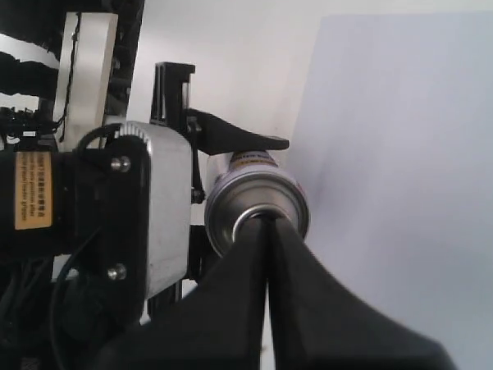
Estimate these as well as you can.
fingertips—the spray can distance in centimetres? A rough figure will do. 12 cm
